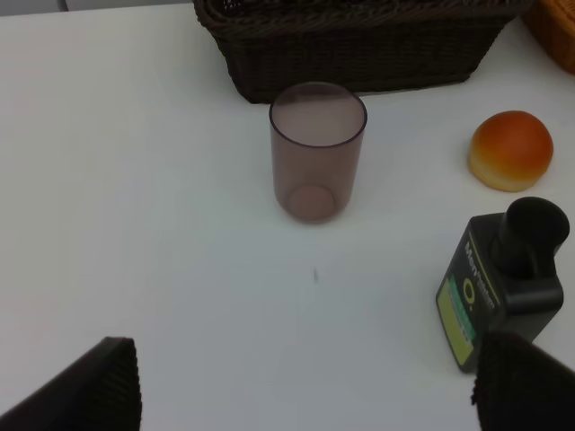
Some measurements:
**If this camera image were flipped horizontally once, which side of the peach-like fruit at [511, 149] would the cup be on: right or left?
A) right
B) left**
A) right

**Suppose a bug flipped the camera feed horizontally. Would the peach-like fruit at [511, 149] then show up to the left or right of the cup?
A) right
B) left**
B) left

